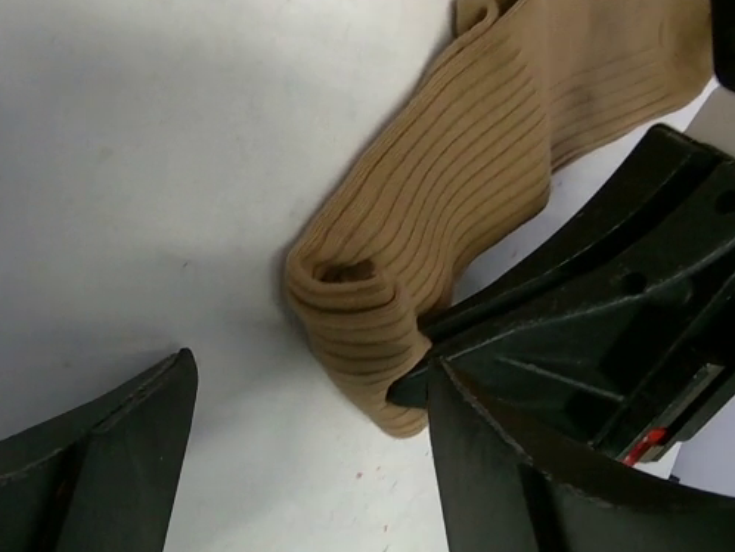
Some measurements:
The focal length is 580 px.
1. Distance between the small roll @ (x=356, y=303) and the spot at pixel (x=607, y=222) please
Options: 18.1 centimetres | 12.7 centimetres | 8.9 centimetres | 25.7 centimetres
8.9 centimetres
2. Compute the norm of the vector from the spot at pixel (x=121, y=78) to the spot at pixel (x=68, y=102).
1.2 centimetres
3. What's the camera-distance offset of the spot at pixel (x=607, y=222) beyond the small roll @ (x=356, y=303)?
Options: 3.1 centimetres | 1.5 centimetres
3.1 centimetres
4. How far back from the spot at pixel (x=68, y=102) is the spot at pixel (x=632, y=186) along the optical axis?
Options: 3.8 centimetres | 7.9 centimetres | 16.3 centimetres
7.9 centimetres
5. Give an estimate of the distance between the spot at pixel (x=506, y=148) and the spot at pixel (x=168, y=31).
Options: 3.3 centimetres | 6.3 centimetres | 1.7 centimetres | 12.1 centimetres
12.1 centimetres
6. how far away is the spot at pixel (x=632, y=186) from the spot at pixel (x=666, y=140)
1.7 centimetres
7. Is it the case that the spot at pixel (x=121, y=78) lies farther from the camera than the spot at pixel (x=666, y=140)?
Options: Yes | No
No
